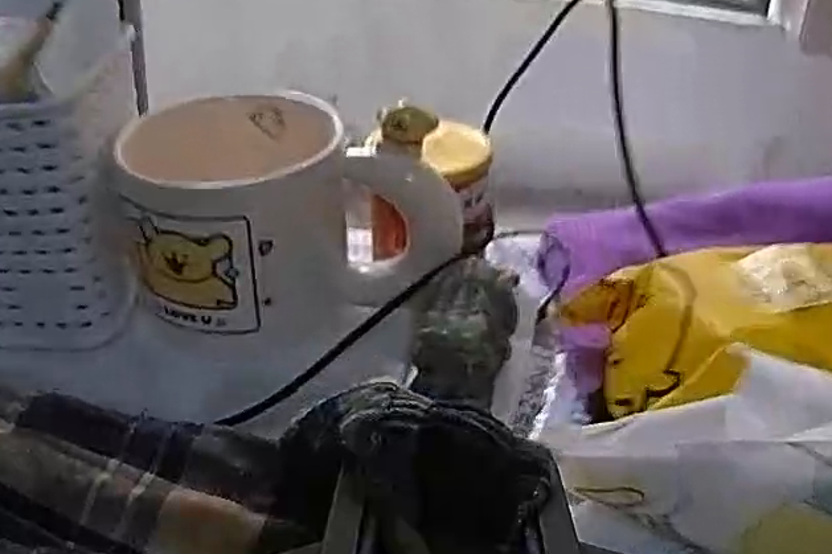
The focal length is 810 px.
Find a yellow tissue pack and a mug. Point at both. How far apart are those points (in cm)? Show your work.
Yellow tissue pack: at (687, 314), depth ≈ 25.5 cm
Mug: at (230, 189), depth ≈ 29.1 cm
Offset in the image plane ≈ 16.3 cm
Depth offset = 29.1 − 25.5 = 3.6 cm
Distance = √(offset in the image plane² + depth offset²) = √(16.3² + 3.6²) = 16.7 cm
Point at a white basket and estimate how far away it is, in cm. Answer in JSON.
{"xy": [3, 195], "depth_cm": 28.6}
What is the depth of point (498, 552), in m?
0.106
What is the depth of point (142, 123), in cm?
33.8
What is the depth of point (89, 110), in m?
0.298
